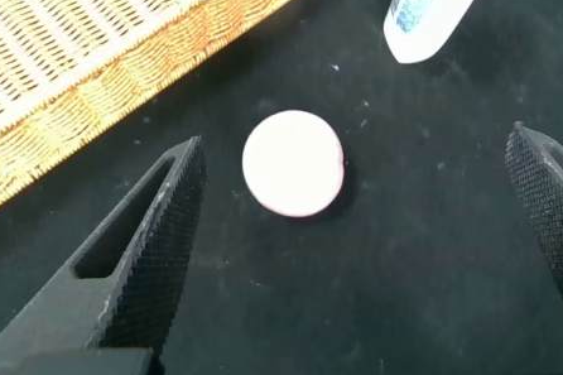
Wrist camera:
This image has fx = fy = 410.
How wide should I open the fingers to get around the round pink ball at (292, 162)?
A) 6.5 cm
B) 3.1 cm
A)
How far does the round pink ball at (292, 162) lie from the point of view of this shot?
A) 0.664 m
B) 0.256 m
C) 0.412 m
B)
